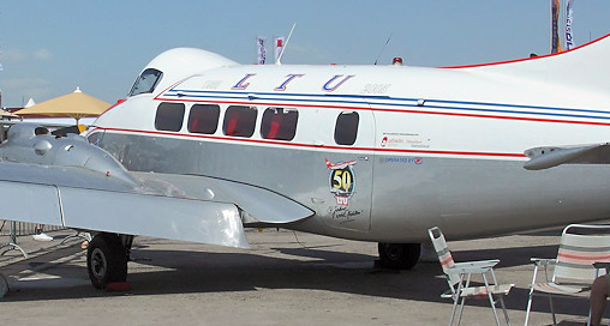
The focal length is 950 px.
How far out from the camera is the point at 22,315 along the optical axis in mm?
10695

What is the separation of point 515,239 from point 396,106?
29.2 ft

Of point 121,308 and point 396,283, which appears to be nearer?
point 121,308

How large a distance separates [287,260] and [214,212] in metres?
4.91

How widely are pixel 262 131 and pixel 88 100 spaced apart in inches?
716

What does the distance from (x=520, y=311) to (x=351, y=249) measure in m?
6.89

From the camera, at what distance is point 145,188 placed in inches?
486

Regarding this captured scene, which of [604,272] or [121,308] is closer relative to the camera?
[604,272]

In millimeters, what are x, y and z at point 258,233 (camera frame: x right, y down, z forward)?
(-1075, 1609, 21821)

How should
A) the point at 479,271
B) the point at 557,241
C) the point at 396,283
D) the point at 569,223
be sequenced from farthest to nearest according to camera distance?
the point at 557,241
the point at 396,283
the point at 569,223
the point at 479,271

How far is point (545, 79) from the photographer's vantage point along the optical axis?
11.3 meters

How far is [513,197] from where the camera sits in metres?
11.1

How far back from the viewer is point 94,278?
502 inches

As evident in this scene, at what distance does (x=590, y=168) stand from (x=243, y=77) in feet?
16.0

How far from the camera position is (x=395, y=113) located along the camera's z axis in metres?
11.7

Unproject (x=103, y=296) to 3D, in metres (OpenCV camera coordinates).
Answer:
(-2.66, 1.78, 12.37)

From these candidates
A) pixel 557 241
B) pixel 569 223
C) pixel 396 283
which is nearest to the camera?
pixel 569 223

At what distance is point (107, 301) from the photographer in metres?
11.9

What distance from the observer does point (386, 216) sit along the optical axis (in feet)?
38.9

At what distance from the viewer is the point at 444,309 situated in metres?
11.6

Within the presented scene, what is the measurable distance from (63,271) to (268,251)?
171 inches

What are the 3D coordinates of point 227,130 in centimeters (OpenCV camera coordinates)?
(-108, -45, 1312)

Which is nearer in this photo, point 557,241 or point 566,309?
point 566,309
